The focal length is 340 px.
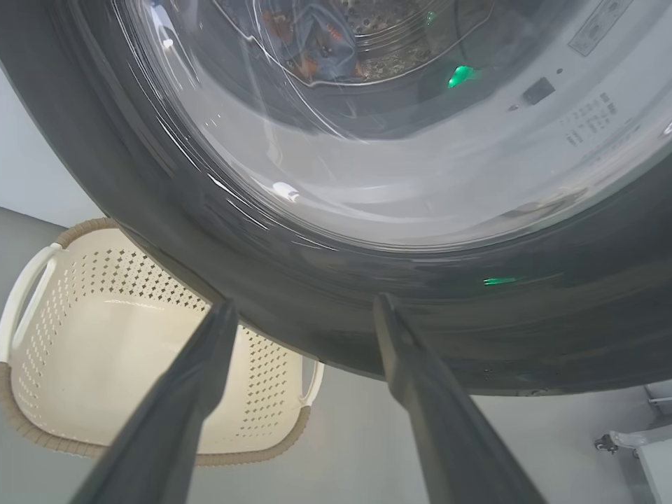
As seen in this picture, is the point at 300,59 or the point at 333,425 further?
the point at 333,425

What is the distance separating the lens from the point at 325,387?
543mm

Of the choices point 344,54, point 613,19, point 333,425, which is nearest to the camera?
point 613,19

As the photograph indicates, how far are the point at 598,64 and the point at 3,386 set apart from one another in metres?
0.532

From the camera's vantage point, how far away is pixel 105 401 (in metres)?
0.360

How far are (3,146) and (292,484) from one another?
504mm

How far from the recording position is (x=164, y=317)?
0.443m

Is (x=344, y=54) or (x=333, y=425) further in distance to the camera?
(x=333, y=425)

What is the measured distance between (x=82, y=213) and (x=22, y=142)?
0.106 m

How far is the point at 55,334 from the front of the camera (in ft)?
1.131

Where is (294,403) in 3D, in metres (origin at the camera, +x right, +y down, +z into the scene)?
(-0.046, 0.168, 0.376)

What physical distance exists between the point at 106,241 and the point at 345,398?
41.9cm

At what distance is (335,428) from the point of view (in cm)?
51.9

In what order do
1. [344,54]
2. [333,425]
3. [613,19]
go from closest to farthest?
[613,19] → [344,54] → [333,425]

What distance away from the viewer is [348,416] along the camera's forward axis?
544 mm

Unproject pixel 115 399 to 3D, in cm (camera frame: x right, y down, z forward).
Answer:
(-24.9, 16.8, 36.7)

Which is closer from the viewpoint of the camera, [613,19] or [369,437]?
[613,19]

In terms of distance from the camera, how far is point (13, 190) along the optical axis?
13.33 inches

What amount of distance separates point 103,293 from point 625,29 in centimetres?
57.7

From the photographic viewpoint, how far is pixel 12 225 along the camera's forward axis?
1.248 ft

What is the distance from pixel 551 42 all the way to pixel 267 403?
1.497ft

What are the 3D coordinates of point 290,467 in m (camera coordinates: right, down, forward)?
(-0.059, 0.287, 0.449)

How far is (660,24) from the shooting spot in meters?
0.248
